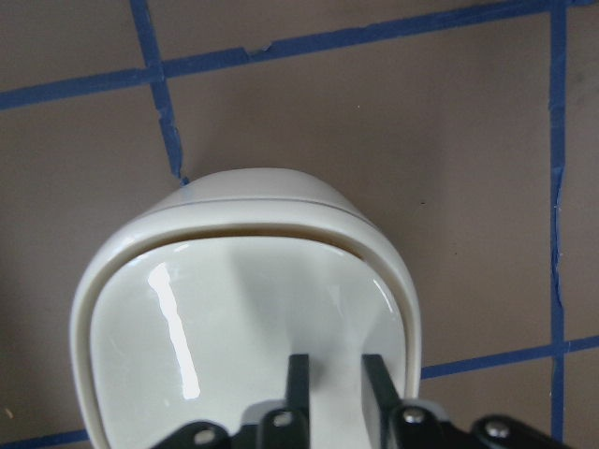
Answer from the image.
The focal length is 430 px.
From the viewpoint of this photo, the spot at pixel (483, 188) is 310 mm away.
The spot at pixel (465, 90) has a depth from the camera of 292 mm.
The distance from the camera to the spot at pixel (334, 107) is 291 mm.
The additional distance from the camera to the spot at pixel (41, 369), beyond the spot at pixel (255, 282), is 157 mm.
